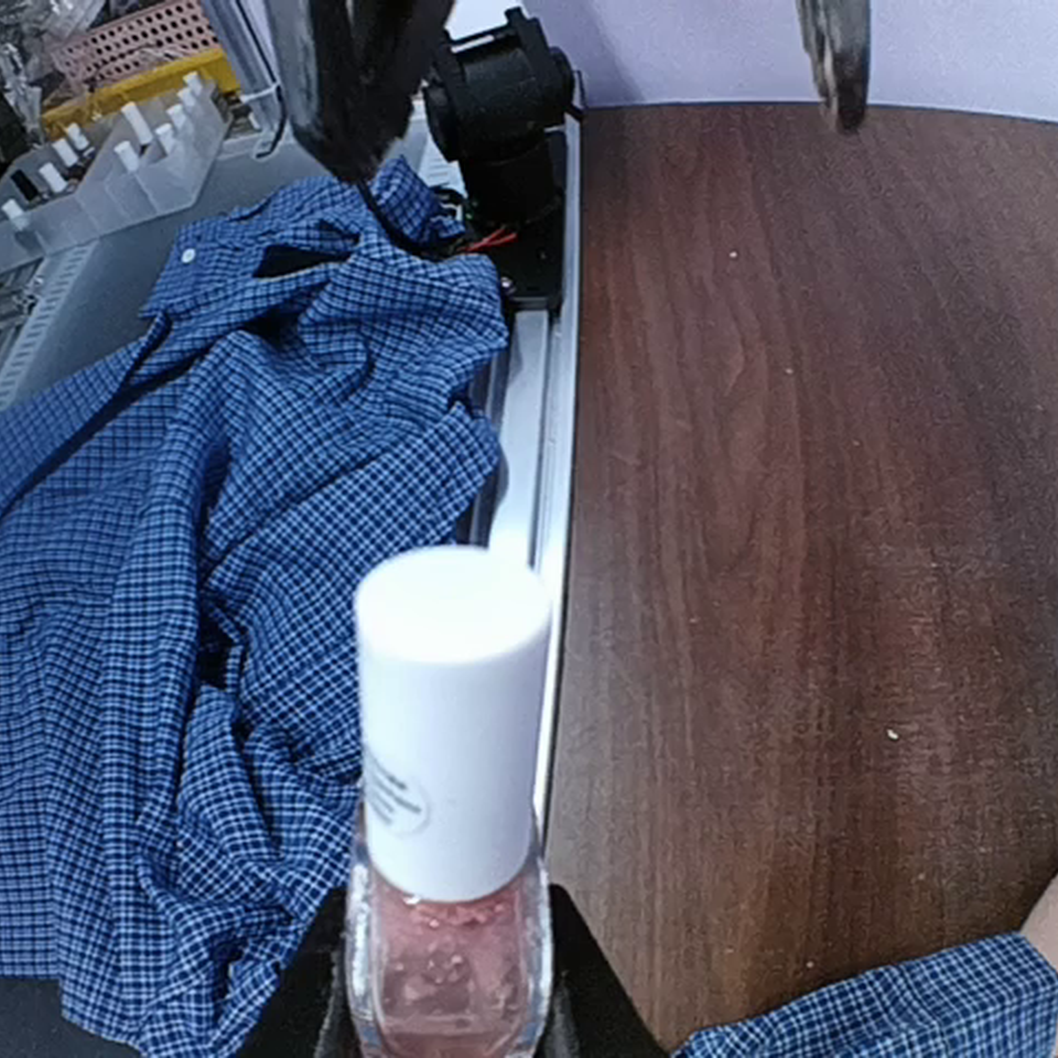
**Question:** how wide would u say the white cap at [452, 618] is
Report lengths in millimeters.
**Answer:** 14 mm.

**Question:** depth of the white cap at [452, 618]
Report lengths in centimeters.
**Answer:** 5.4 cm.

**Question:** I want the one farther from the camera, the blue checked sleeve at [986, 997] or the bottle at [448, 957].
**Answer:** The blue checked sleeve.

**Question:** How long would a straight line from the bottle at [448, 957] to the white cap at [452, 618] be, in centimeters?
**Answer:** 3.5 cm.

